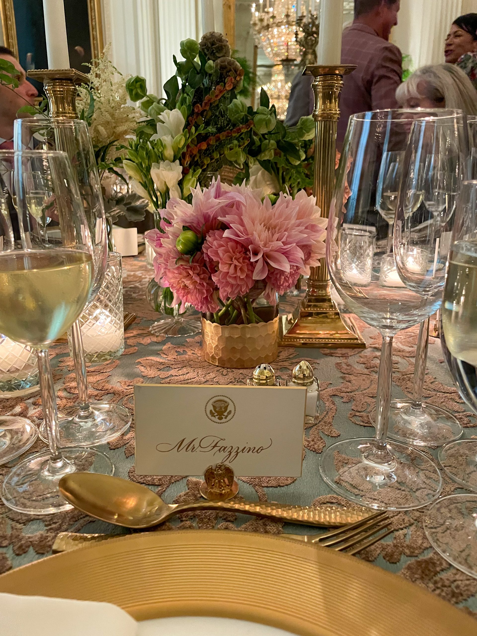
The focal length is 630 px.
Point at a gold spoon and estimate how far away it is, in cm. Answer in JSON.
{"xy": [156, 510], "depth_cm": 32.9}
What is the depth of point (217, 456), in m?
0.363
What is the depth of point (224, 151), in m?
0.589
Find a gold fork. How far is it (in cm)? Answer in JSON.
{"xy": [325, 540], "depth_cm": 30.8}
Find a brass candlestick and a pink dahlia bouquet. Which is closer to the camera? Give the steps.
Brass candlestick: at (318, 291), depth ≈ 63.3 cm
Pink dahlia bouquet: at (236, 249), depth ≈ 47.3 cm
Depths: 47.3 < 63.3
Answer: pink dahlia bouquet
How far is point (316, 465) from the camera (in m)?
0.391
